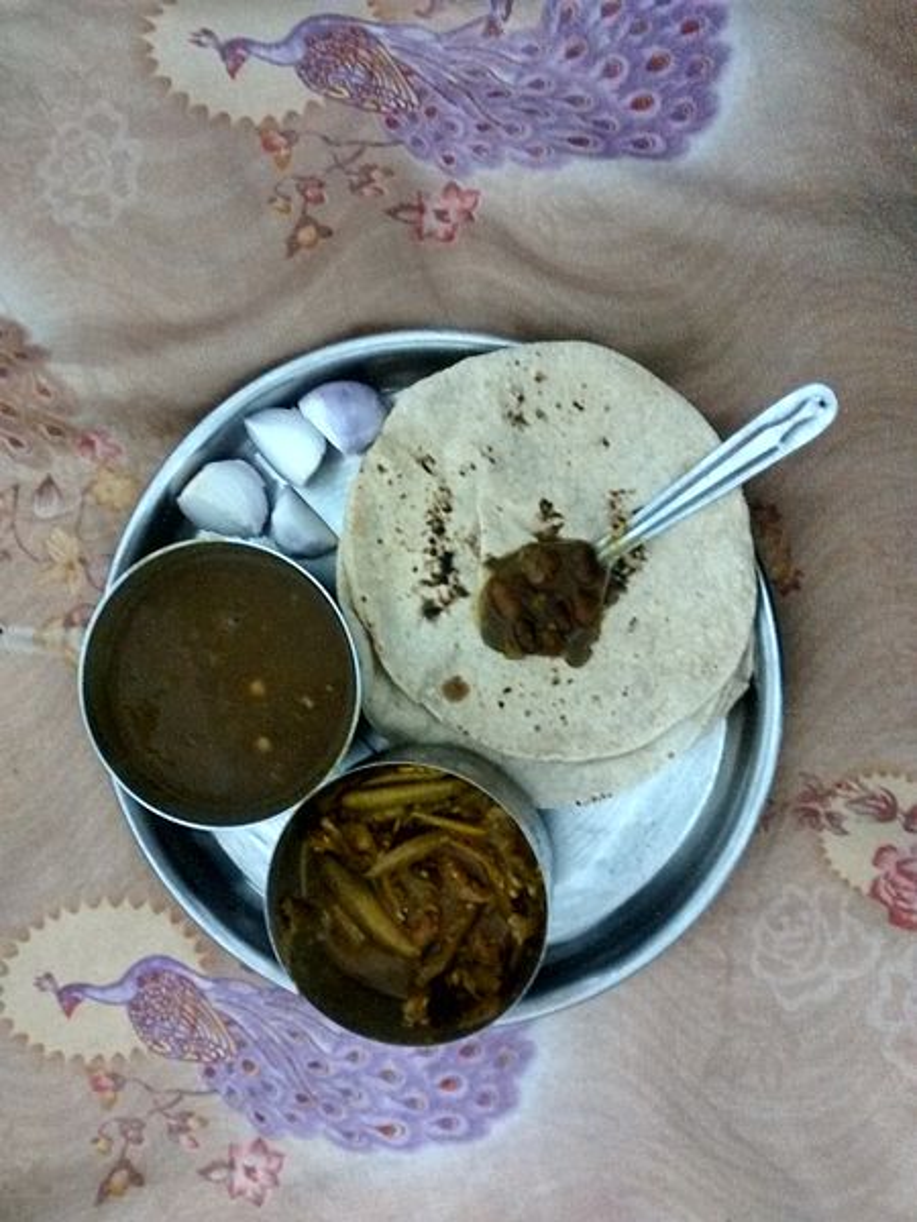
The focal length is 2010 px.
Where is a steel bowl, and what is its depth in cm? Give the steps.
Location: (343, 982)
Edges: (316, 1007), (504, 776)
Span in pixels = sqrt((504 - 316)**2 + (1007 - 776)**2) = 298 px
Real span ~ 11.6 cm
Distance = focal length * real span / span in pixels = 2010 * 11.6 / 298 = 78.2 cm
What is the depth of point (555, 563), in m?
0.77
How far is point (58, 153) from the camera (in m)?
0.80
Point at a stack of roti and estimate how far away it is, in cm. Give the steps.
Location: (502, 502)
Edges: (469, 359), (624, 787)
Span in pixels = sqrt((624 - 469)**2 + (787 - 359)**2) = 455 px
Real span ~ 17.8 cm
Distance = focal length * real span / span in pixels = 2010 * 17.8 / 455 = 78.6 cm
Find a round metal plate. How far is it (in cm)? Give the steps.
Location: (594, 844)
Edges: (166, 465), (685, 923)
Span in pixels = sqrt((685 - 166)**2 + (923 - 465)**2) = 692 px
Real span ~ 28.4 cm
Distance = focal length * real span / span in pixels = 2010 * 28.4 / 692 = 82.5 cm
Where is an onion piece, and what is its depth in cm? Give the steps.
Location: (225, 500)
Edges: (182, 491), (265, 506)
Span in pixels = sqrt((265 - 182)**2 + (506 - 491)**2) = 84 px
Real span ~ 3.4 cm
Distance = focal length * real span / span in pixels = 2010 * 3.4 / 84 = 81.4 cm
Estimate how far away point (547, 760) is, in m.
0.79
